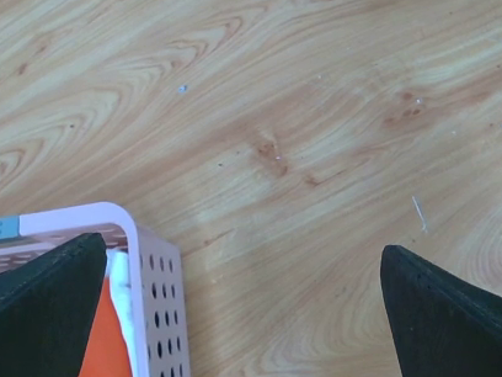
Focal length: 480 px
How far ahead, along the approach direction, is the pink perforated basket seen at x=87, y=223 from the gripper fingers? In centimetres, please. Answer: 5.5 centimeters
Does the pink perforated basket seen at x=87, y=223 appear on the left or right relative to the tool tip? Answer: Left
